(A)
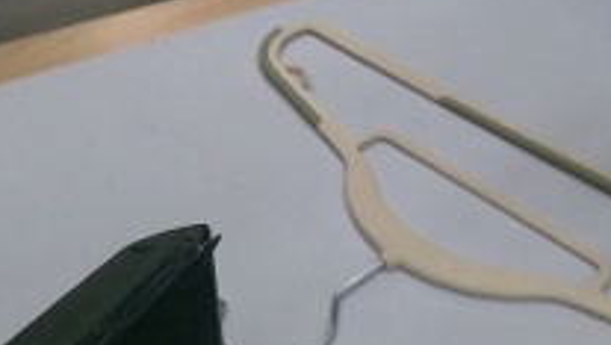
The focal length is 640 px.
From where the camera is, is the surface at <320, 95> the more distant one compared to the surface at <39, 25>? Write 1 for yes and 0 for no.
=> 0
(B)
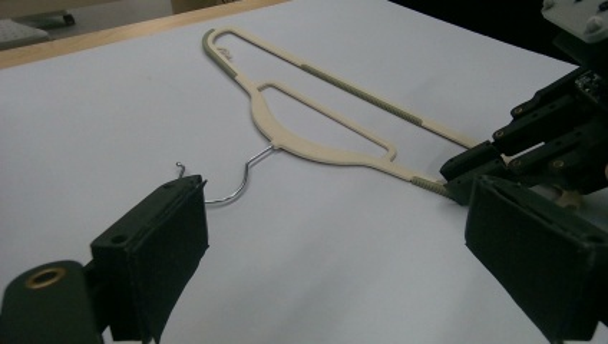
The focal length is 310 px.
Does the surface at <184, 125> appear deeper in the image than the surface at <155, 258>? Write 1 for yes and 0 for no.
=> 1
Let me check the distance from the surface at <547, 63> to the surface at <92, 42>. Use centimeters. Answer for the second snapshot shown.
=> 59.6 centimeters
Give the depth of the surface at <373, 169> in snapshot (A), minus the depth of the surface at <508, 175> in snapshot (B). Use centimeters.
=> 13.9 centimeters
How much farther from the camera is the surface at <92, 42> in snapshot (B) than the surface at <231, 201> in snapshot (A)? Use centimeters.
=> 7.8 centimeters
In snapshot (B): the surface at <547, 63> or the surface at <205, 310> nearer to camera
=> the surface at <205, 310>
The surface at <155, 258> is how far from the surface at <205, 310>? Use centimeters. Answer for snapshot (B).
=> 11.0 centimeters
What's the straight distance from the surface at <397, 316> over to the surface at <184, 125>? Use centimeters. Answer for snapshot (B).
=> 21.8 centimeters
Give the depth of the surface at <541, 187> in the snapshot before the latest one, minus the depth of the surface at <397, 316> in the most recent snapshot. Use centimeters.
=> 14.9 centimeters
